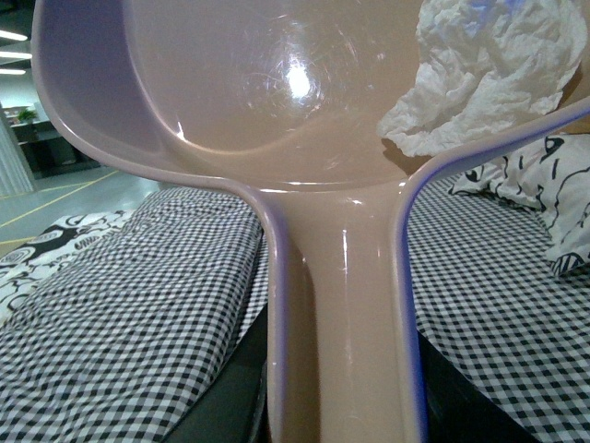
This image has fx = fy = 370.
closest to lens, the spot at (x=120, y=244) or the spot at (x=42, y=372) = spot at (x=42, y=372)
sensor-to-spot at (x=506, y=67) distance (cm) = 11.3
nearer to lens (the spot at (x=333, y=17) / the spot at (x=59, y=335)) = spot at (x=333, y=17)
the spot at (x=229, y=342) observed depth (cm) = 65.5
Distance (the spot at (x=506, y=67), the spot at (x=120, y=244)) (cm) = 107.8
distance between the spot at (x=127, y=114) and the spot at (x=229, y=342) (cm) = 55.5
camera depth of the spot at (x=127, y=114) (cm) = 16.4
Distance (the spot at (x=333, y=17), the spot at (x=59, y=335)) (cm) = 70.3
